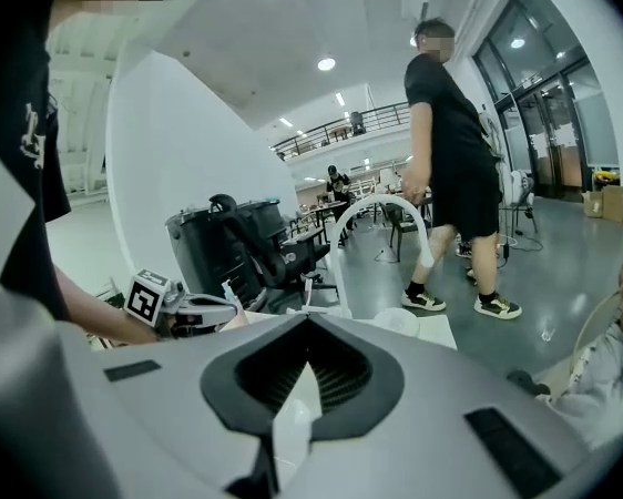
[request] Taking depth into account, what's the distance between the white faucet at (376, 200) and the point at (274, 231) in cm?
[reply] 189 centimetres
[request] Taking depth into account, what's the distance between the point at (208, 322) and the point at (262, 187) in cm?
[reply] 305 centimetres
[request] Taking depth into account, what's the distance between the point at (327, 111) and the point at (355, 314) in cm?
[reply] 804 centimetres
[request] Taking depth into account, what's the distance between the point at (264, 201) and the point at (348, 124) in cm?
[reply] 564 centimetres
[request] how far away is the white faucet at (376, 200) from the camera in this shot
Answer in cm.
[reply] 29 centimetres
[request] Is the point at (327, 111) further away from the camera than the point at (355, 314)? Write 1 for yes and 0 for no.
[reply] 1
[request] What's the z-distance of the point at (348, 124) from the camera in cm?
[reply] 527 centimetres
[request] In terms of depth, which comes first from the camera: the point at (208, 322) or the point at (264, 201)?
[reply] The point at (208, 322)
